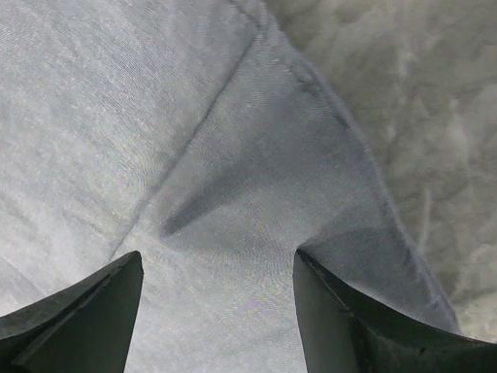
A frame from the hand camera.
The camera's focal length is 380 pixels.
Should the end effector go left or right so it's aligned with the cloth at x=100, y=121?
Left.
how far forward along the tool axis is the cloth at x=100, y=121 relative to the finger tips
0.035 meters.
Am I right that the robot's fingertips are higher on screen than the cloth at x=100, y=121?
No.
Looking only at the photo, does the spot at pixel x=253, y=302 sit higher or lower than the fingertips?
Lower.
